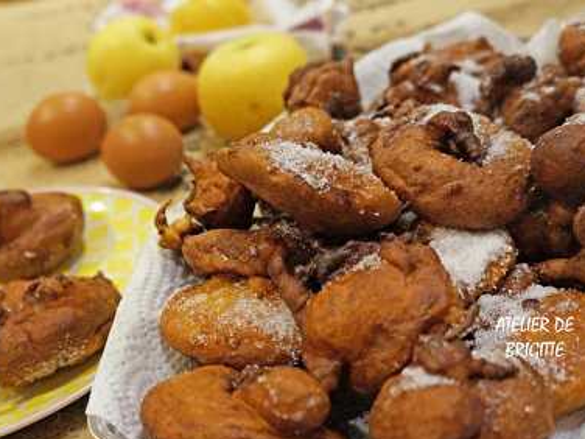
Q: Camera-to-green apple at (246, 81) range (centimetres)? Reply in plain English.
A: Depth: 75.2cm.
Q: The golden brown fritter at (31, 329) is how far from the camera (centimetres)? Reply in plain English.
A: Depth: 55.2cm.
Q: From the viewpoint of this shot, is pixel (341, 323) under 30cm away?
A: no
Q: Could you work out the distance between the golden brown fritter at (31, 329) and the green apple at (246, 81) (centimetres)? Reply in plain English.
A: 26.3cm
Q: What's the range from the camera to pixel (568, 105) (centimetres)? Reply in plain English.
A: It's about 54.5cm away.
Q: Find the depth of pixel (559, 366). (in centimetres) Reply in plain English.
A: Maybe 44.3cm.
